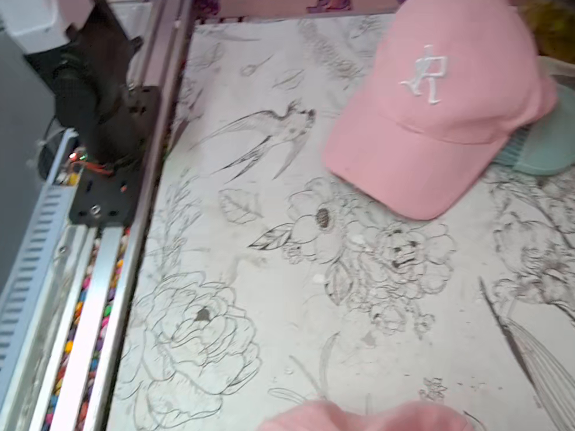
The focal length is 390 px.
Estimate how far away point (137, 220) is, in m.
0.431
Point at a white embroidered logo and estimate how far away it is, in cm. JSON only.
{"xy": [430, 58], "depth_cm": 36.5}
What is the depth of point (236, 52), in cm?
54.7
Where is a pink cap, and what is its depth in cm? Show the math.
Pixel: (456, 85)
Opposite edges: (380, 43), (492, 158)
Apparent size = sqrt((492 - 380)^2 + (158 - 43)^2) = 161 px
Physical size: about 16.0 cm
Depth = focal length * physical size / apparent size = 390 * 16.0 / 161 = 38.8 cm
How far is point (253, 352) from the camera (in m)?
0.355
